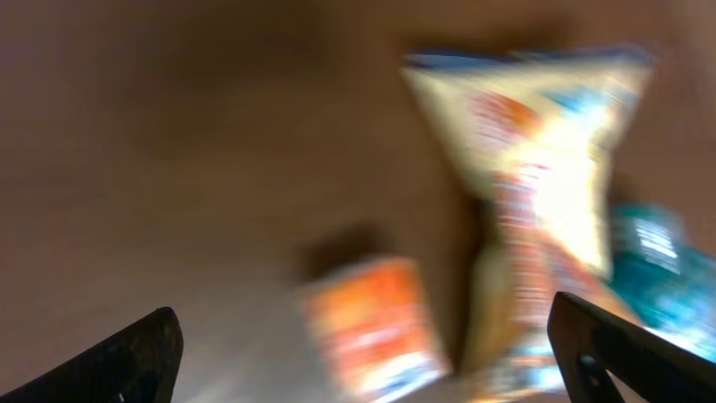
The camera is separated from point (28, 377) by 17.2 cm.
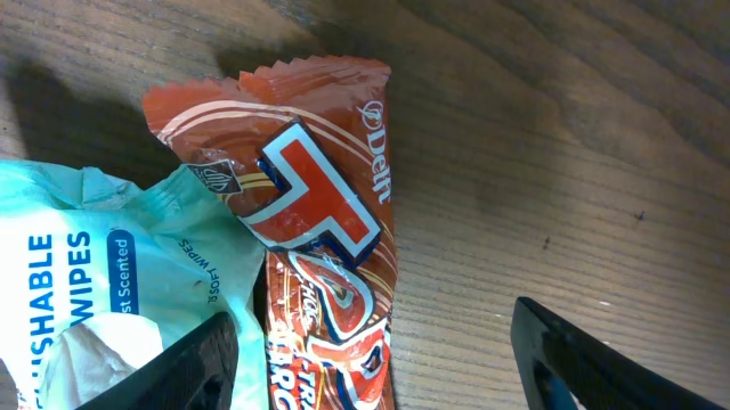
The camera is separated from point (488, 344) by 14.0 cm.
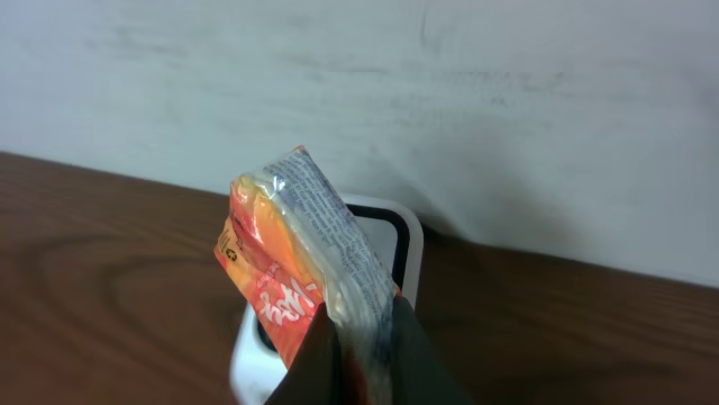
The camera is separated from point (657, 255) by 22.8 cm.
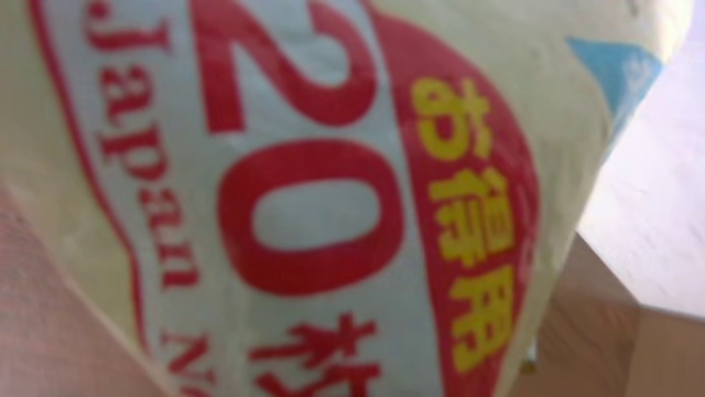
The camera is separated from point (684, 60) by 17.8 cm.
